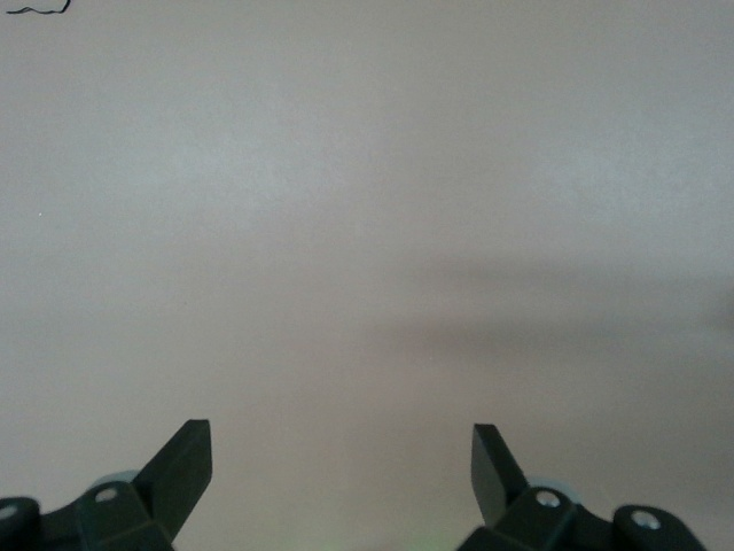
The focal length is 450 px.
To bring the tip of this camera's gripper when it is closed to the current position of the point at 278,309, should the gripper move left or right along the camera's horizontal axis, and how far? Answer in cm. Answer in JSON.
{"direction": "left", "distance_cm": 12.0}

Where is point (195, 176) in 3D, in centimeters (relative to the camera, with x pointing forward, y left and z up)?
(60.0, 23.7, 14.1)

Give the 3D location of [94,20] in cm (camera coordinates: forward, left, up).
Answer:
(56.9, 35.6, 33.6)

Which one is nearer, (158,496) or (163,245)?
(158,496)

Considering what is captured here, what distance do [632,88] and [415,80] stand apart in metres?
0.288

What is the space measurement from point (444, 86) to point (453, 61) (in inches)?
1.32

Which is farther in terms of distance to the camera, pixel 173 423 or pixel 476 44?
pixel 173 423

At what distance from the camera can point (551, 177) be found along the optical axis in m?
0.602

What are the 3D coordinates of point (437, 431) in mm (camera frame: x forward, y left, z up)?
(659, -99, -223)

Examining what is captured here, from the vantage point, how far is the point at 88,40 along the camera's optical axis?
0.573 m

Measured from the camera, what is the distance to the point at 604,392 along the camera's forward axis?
65.0 centimetres

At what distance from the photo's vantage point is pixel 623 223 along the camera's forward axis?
0.612 m

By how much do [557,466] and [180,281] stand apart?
2.032 ft

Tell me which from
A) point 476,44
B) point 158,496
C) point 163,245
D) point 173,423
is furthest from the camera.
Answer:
point 173,423

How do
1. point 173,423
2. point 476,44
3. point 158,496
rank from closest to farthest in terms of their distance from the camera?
point 158,496
point 476,44
point 173,423

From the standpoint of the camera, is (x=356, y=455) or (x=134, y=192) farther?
(x=356, y=455)

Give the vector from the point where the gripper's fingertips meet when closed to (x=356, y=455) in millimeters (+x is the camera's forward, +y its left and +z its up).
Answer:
(500, 11, -199)

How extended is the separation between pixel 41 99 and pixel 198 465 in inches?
25.83

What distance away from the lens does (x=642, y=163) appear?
1.967 feet

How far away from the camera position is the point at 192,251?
24.26 inches

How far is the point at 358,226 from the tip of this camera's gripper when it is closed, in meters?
0.468

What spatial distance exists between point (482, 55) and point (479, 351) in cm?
40.1

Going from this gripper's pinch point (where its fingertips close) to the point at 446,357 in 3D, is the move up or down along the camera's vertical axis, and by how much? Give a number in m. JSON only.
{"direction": "down", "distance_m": 0.049}

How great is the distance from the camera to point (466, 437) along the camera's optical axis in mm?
661

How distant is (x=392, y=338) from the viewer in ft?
2.088

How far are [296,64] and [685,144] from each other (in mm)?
532

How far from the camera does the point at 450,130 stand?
59.2cm
